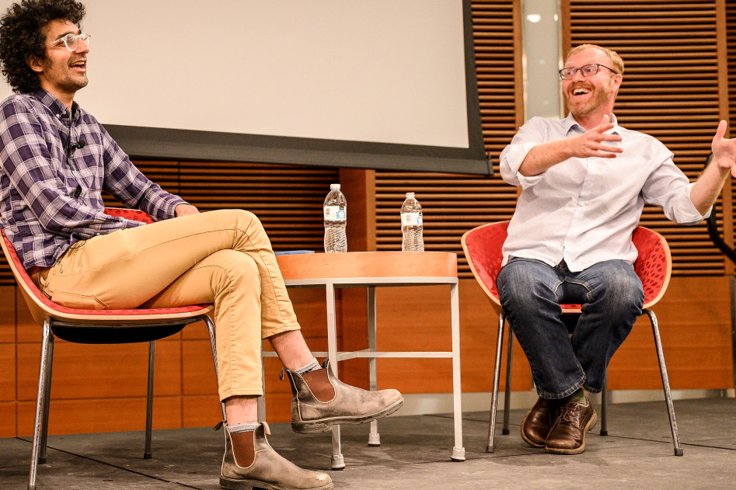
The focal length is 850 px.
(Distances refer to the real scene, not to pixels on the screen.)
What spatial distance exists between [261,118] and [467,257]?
115cm

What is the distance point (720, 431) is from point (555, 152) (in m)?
1.31

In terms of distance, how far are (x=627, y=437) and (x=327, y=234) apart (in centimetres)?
134

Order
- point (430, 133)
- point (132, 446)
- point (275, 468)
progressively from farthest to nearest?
point (430, 133) > point (132, 446) > point (275, 468)

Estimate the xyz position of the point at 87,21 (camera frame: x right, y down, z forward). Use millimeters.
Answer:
(-1085, -865, 3294)

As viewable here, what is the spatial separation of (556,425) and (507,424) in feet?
1.77

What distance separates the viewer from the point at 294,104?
3.63 m

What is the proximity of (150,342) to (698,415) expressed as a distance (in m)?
2.41

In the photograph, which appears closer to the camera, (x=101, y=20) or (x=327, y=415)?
(x=327, y=415)

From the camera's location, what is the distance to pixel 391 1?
3.84 metres

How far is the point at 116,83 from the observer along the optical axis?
131 inches

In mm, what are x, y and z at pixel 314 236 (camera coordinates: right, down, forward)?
(-278, -44, 4425)

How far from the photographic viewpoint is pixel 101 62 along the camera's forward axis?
331 cm

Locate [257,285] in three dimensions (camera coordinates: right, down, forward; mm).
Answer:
(-288, 105, 2226)

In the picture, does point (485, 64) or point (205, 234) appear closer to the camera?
point (205, 234)

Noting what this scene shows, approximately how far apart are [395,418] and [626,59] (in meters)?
2.26

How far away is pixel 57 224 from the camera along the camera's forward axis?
232 cm

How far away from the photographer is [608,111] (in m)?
3.27

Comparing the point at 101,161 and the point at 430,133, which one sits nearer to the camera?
the point at 101,161

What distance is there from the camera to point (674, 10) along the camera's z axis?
15.1 feet

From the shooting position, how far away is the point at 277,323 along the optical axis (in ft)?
7.43

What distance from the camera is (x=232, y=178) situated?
4.25 m

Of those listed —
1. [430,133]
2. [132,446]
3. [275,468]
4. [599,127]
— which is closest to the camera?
[275,468]
